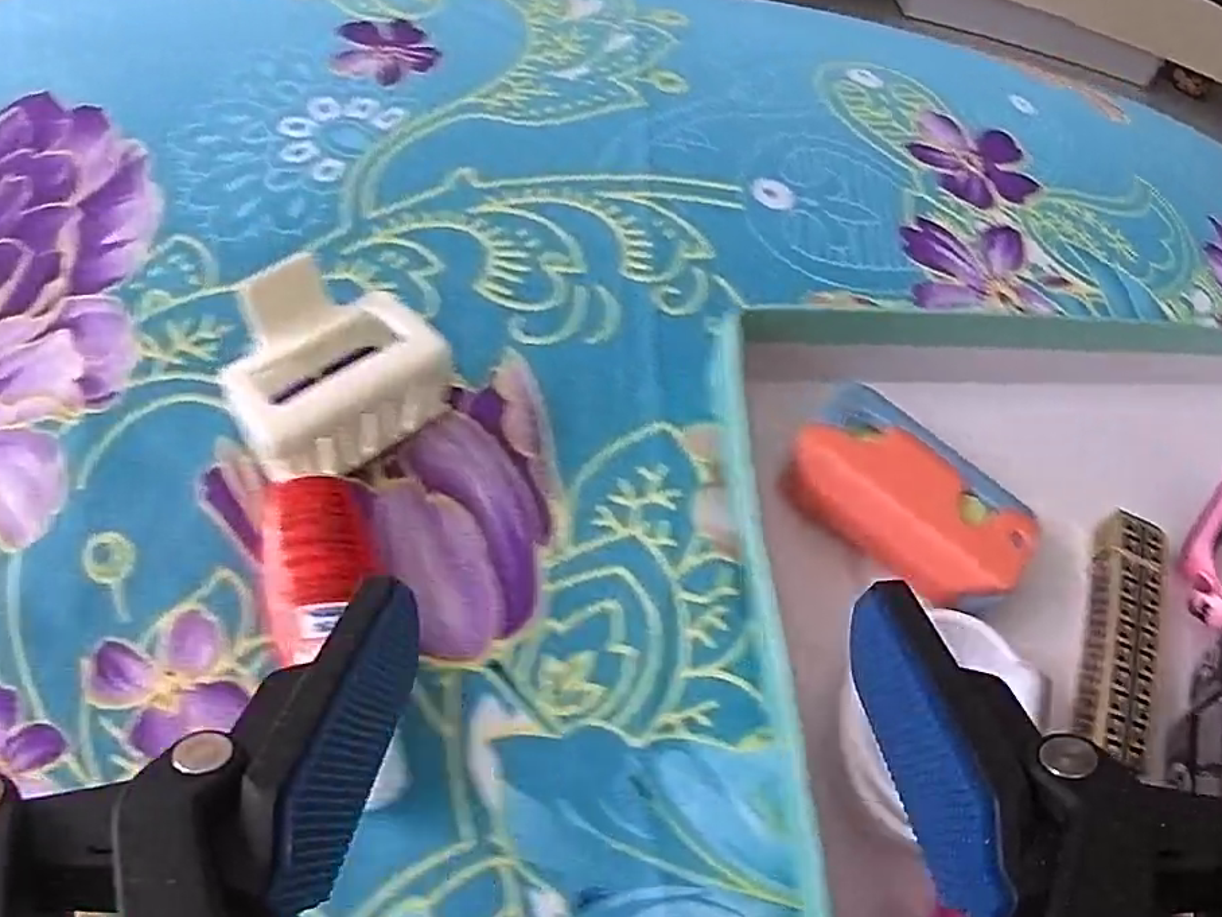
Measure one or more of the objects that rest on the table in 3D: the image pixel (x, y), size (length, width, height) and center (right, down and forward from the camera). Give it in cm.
white plastic holder: [326, 387]; [5.3, 5.2, 2.7]; [-7.3, -2.1, 20.0] cm

